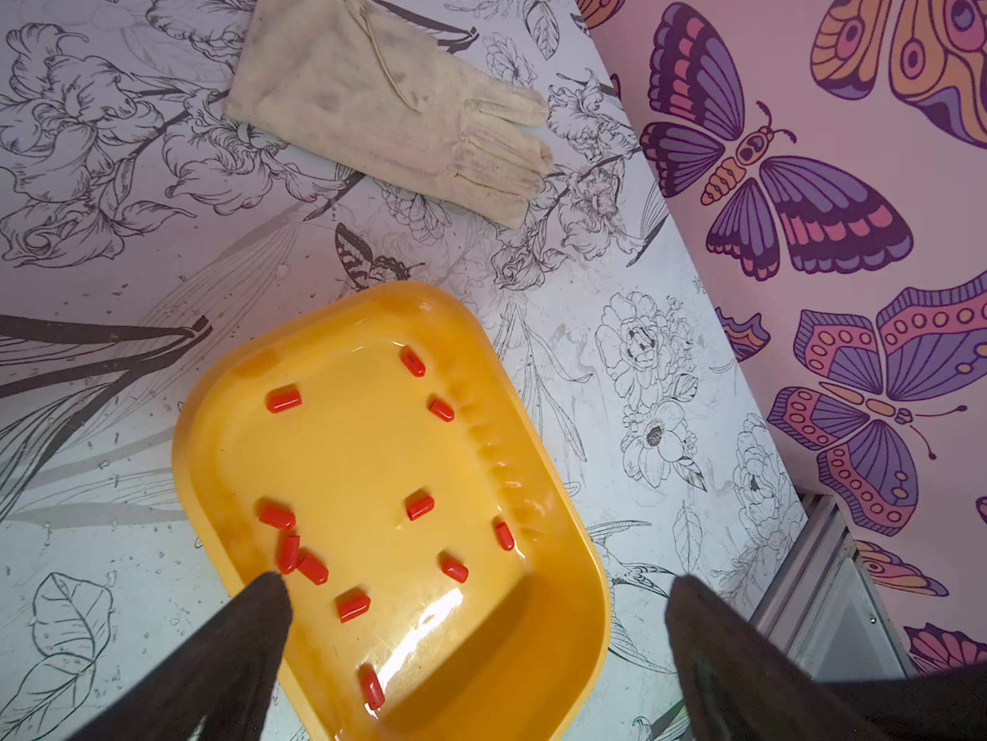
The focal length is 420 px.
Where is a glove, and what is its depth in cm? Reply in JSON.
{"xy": [345, 81], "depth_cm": 30.6}
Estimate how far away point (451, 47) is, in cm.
36.7
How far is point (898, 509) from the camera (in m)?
0.468
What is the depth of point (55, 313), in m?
0.210
